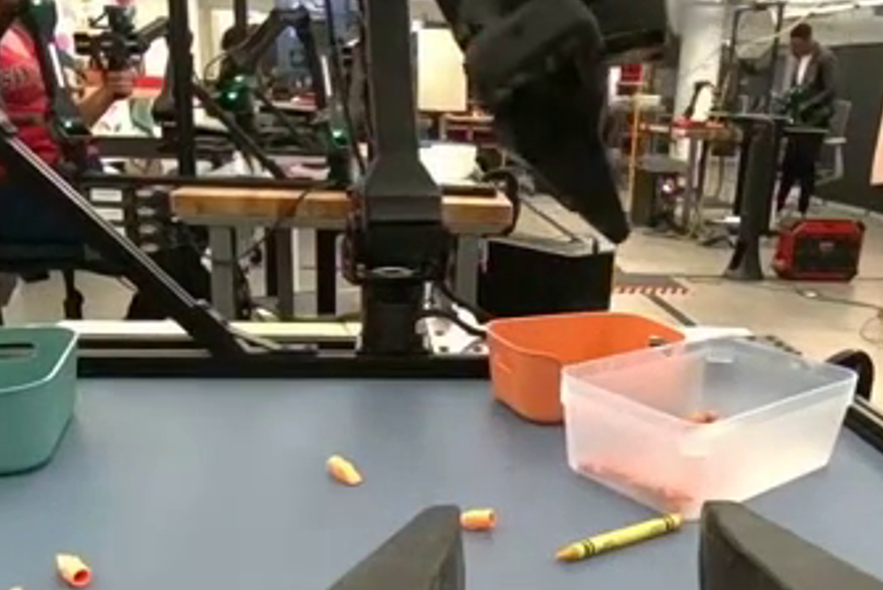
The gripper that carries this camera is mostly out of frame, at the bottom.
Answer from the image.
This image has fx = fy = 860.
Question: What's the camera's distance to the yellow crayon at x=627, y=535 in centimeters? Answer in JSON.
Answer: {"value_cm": 49.2}

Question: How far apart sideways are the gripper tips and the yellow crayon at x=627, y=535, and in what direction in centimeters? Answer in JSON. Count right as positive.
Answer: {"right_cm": 6.6}

